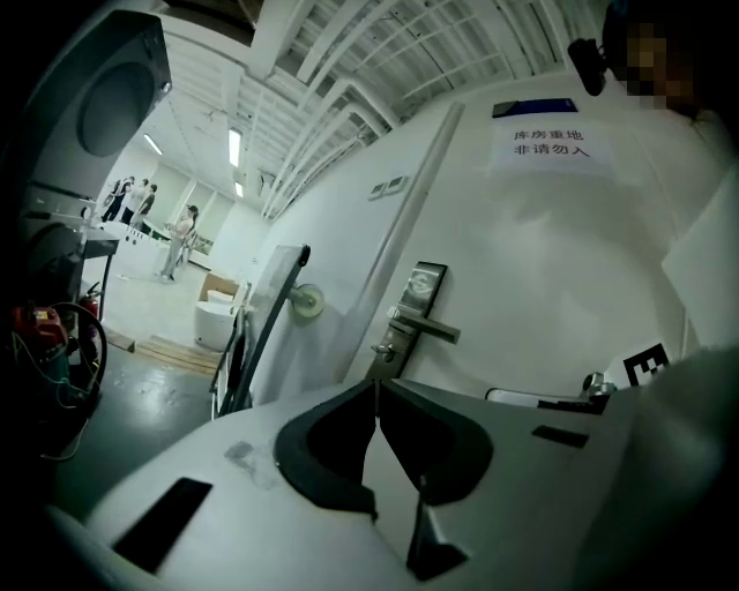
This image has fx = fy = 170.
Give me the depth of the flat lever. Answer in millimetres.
241 millimeters
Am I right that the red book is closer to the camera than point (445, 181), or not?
I'd need a view that shows the red book, and this one doesn't.
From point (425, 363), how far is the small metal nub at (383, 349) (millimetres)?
88 millimeters
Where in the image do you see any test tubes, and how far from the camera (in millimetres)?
I can't see the test tubes here.
